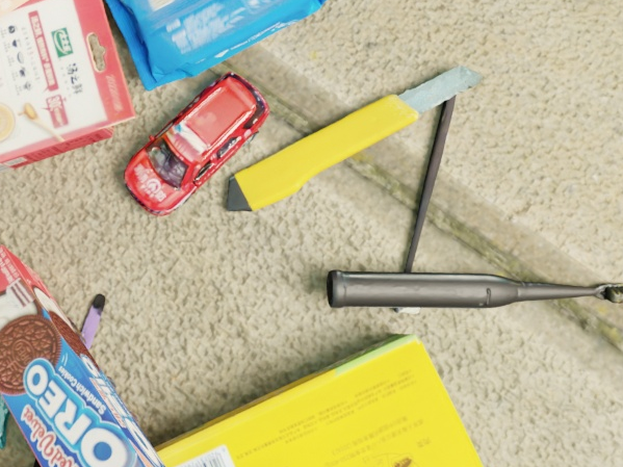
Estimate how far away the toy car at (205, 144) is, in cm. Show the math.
Edges: (135, 199), (255, 87)
Actual size across the line of sight ≈ 11.9 cm
Size in pixels = √((255 − 135)² + (199 − 87)²) = 164 px
Focal length ≈ 950 px
Depth = focal length × actual size ÷ size in pixels = 950 × 11.9 ÷ 164 = 68.9 cm
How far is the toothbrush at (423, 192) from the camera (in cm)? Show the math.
Edges: (444, 101), (405, 312)
Actual size across the line of sight ≈ 15.3 cm
Size in pixels = √((444 − 405)² + (312 − 101)²) = 215 px
Depth = focal length × actual size ÷ size in pixels = 950 × 15.3 ÷ 215 = 67.6 cm
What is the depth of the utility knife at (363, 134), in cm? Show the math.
Edges: (226, 202), (477, 72)
Actual size across the line of sight ≈ 20.3 cm
Size in pixels = √((477 − 226)² + (202 − 72)²) = 283 px
Depth = focal length × actual size ÷ size in pixels = 950 × 20.3 ÷ 283 = 68.1 cm
